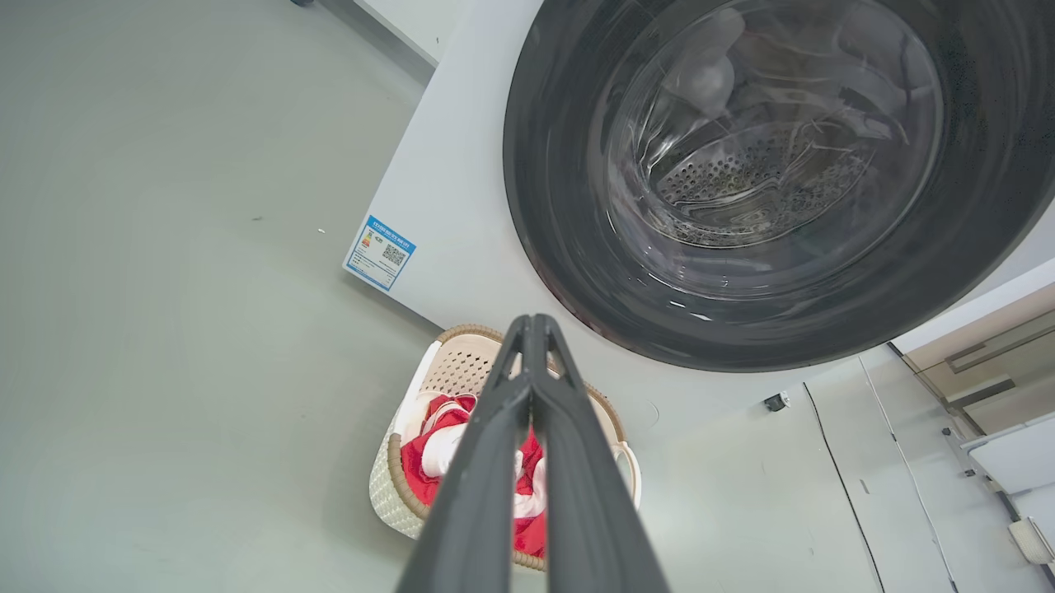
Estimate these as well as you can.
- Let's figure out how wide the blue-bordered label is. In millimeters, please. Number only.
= 74
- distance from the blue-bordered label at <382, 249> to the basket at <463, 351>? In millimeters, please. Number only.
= 188
